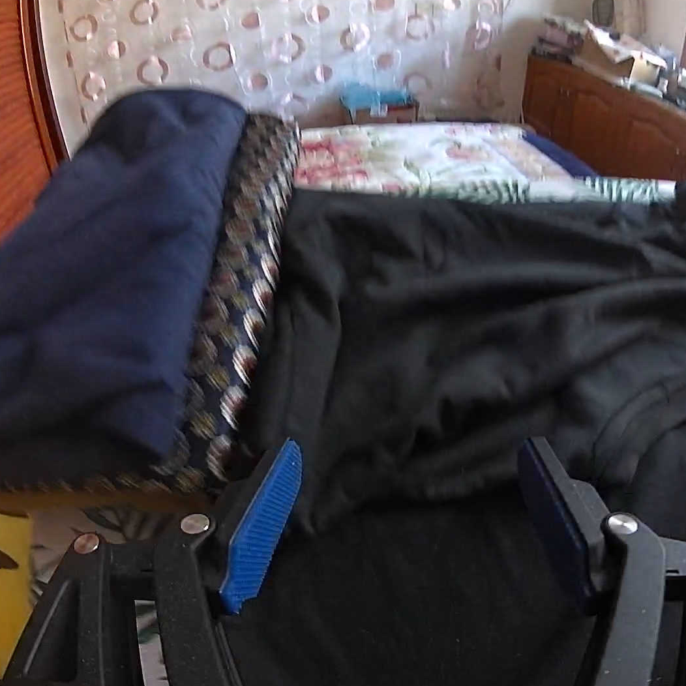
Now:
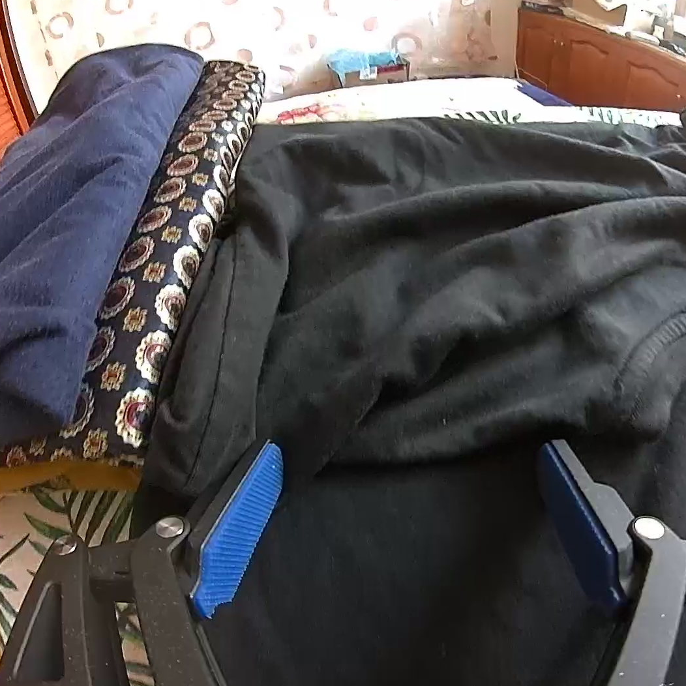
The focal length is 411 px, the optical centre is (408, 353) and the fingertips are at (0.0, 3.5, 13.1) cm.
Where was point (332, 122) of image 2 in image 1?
[366, 192]
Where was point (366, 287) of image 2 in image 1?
[401, 355]
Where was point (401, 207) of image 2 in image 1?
[429, 286]
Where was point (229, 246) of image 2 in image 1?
[288, 312]
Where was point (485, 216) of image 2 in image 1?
[497, 296]
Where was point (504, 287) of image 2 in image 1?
[511, 363]
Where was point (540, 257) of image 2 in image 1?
[540, 338]
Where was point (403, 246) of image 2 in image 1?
[431, 320]
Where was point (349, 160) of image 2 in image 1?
[383, 236]
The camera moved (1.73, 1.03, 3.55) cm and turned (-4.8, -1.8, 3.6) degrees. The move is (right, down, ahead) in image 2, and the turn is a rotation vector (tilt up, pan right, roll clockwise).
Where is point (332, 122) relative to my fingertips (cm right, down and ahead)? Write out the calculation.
Same point in image 1: (366, 192)
Lens distortion: too large to triangulate
Estimated depth ≈ 20.4 cm
Right of the camera ≈ -4.3 cm
Down from the camera ≈ -13.1 cm
From the fingertips = (right, down, depth) - fingertips = (-4.3, -13.1, 20.4) - (0.0, 3.5, 13.1) = (-4.3, -16.6, 7.3) cm
Between the fingers? no
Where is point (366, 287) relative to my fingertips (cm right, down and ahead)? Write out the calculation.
Same point in image 1: (401, 355)
Lens distortion: small
Without the rotation = (401, 355) rotated by (4.8, 1.8, -3.6) degrees = (413, 321)
Parallax in x = 413 - 366 = 47 px
Pixels from centre = 413 - 408 = 5 px
Depth = (focal length · move right - pixels from centre · move ahead) / parallax = (411 · 1.73 - 5 · 3.55) / 47 = (711.03 - 17.75) / 47 = 693.28 / 47 = 14.8 cm
Right of the camera = (x - centre x) · depth / focal length = (366 - 408) · 14.8 / 411 = -1.5 cm
Down from the camera = (y - centre y) · depth / focal length = (287 - 353) · 14.8 / 411 = -2.4 cm
From the fingertips = (right, down, depth) - fingertips = (-1.5, -2.4, 14.8) - (0.0, 3.5, 13.1) = (-1.5, -5.9, 1.7) cm
Between the fingers? no
